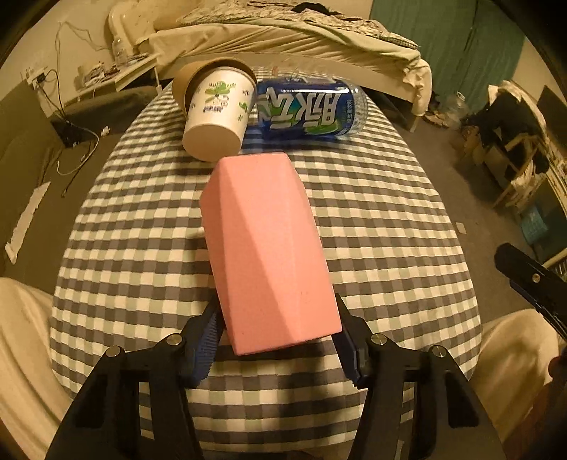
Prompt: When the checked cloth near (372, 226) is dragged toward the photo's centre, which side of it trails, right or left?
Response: right

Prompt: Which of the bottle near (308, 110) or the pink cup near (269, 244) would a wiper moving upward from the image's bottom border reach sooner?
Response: the pink cup

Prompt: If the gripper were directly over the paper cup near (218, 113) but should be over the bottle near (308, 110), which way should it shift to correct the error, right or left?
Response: right

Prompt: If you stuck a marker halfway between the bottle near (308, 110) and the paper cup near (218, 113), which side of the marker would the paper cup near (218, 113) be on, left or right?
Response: left

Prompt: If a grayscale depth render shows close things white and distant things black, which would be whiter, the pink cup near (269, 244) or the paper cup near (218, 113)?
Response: the pink cup

